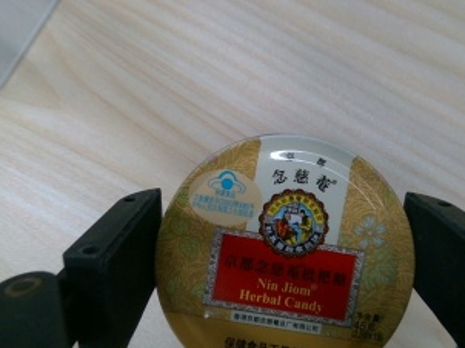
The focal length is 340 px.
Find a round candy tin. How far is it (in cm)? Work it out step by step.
Position in the image: (285, 244)
Opposite edges: (158, 250), (413, 254)
Size in the image = sqrt((413 - 158)^2 + (254 - 250)^2) = 255 px
True size ≈ 6.2 cm
Distance from the camera = focal length * true size / size in the image = 340 * 6.2 / 255 = 8.3 cm
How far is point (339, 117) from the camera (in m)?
0.15
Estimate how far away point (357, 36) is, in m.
0.15
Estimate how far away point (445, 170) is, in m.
0.15
